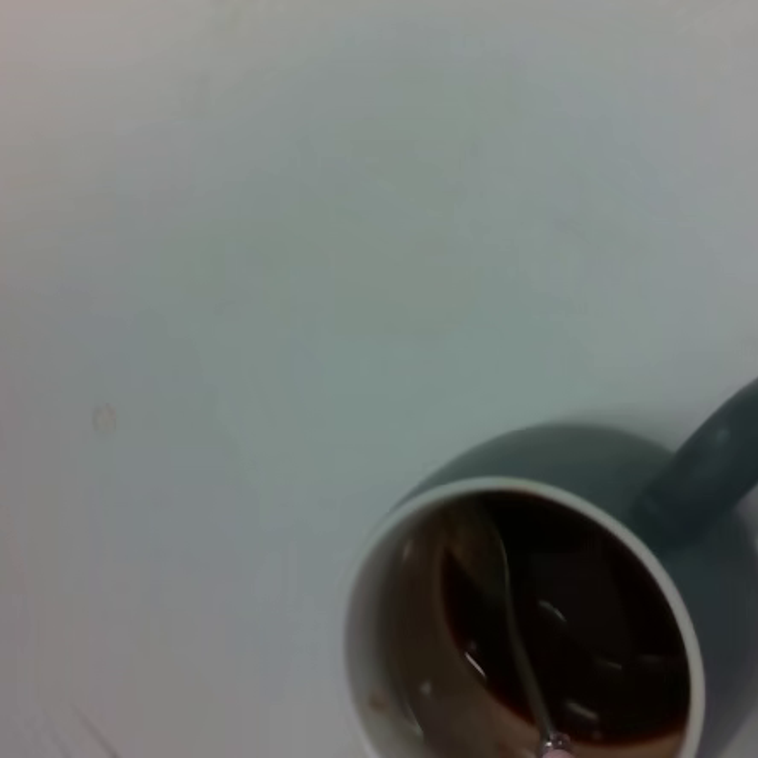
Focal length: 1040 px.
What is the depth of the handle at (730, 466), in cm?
21.3
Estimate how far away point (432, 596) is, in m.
0.282
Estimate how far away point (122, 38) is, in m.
0.362
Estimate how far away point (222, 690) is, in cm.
34.8
